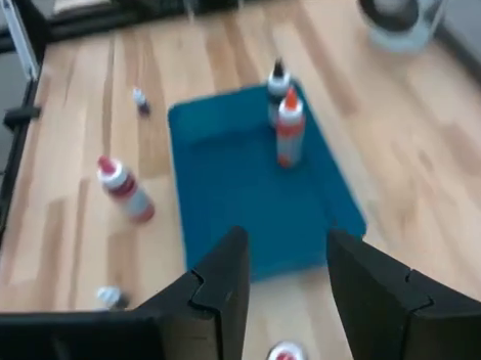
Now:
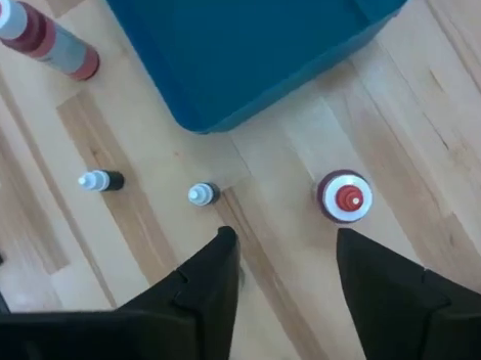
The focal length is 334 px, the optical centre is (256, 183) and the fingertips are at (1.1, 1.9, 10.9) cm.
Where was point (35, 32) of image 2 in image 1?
[126, 186]
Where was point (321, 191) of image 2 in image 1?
[269, 355]
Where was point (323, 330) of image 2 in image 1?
out of view
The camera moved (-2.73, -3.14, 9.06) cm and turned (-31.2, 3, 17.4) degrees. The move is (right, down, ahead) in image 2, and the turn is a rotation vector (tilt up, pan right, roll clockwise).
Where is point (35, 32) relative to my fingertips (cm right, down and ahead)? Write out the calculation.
Same point in image 1: (126, 186)
Lens distortion: small, but the shift is too small to rely on once the turn is undone
Depth by eye ~ 24.0 cm
Right of the camera ~ -16.2 cm
Down from the camera ~ -11.0 cm
From the fingertips = (right, down, depth) - fingertips = (-16.2, -11.0, 24.0) - (1.1, 1.9, 10.9) = (-17.3, -12.9, 13.1) cm
If I closed now, would that point be between the fingertips? no
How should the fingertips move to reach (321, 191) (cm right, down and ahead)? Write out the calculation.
Same point in image 1: (269, 355)
Lens distortion: small
Without the rotation = (269, 355) rotated by (31.2, -3, -17.4) degrees = (270, 155)
Shift in x = 270 - 321 = -51 px
Pixels from centre = 270 - 256 = 14 px
Depth = (focal length * move right - pixels from centre * move ahead) / shift = (334 * (-2.73) - 14 * 9.06) / (-51) = (-911.82 - 126.84) / (-51) = -1038.66 / (-51) = 20.4 cm
Right of the camera = (x - centre x) * depth / focal length = (321 - 256) * 20.4 / 334 = 4.0 cm
Down from the camera = (y - centre y) * depth / focal length = (191 - 183) * 20.4 / 334 = 0.5 cm
From the fingertips = (right, down, depth) - fingertips = (4.0, 0.5, 20.4) - (1.1, 1.9, 10.9) = (2.9, -1.4, 9.5) cm
If I closed now, would that point be between the fingertips? no
